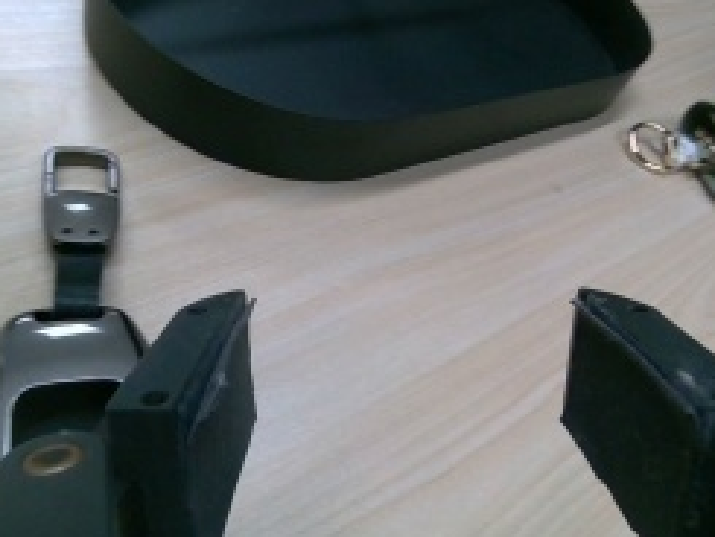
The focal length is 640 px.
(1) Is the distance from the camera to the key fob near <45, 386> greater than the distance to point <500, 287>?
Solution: no
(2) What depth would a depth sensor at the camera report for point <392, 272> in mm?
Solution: ~216 millimetres
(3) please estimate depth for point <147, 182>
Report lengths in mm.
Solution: ~204 millimetres
